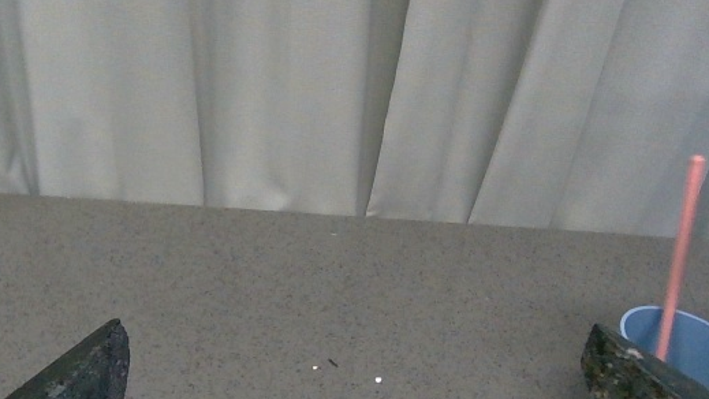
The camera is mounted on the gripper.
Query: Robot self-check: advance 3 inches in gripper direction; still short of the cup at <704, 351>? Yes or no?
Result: yes
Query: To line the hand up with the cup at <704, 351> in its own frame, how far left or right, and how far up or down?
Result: right 0.272 metres, then down 0.189 metres
